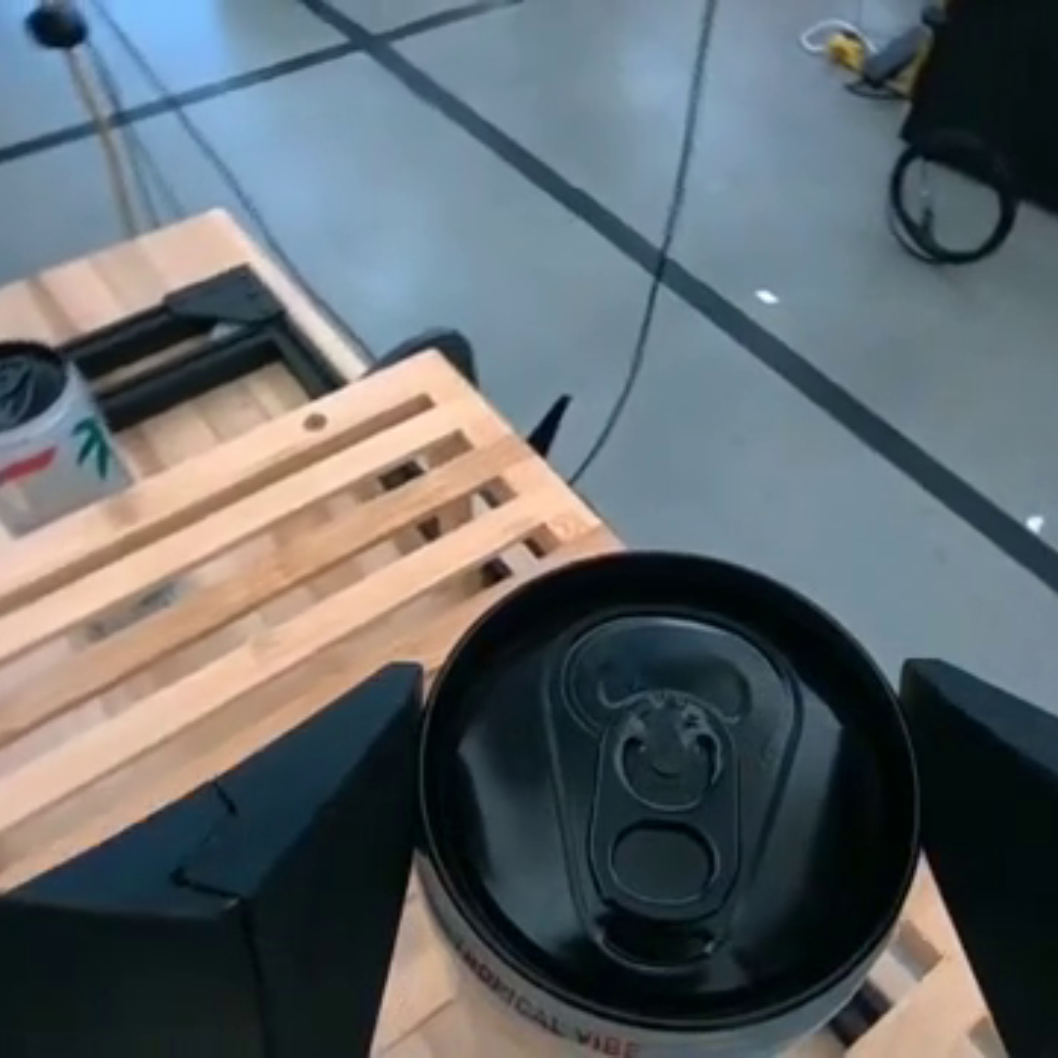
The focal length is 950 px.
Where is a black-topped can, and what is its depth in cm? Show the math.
Location: (668, 792)
Opposite edges: (421, 805), (915, 805)
Size in pixels = 915 - 421 = 494 px
Physical size ≈ 5.0 cm
Depth = focal length × physical size / size in pixels = 950 × 5.0 / 494 = 9.6 cm
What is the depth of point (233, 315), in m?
0.602
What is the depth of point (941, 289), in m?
2.023
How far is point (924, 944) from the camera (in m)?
0.237
